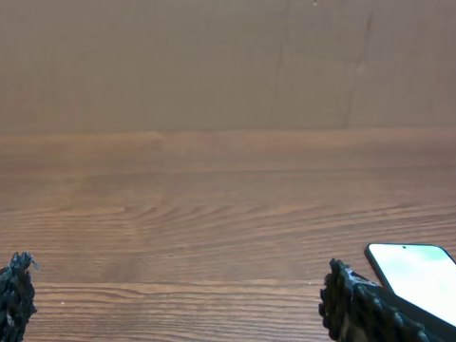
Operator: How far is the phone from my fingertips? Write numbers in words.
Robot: thirty-one centimetres
